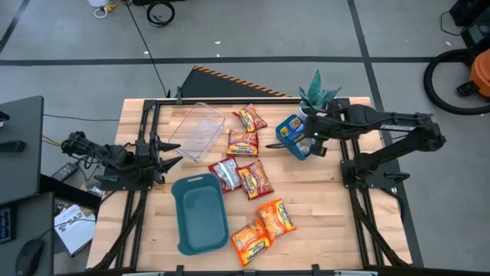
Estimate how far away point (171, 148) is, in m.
0.848
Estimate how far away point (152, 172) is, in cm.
77.4
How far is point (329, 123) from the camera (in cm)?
66.7
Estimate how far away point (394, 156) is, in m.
0.811
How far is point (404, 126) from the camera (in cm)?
63.4
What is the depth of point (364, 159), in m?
0.893
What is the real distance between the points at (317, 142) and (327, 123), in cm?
15.2
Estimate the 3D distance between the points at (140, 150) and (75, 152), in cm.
37.0
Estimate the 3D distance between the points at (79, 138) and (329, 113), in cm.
87.3
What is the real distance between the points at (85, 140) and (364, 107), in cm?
91.0
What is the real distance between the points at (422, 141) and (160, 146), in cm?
79.3
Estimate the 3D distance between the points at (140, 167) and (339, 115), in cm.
63.9
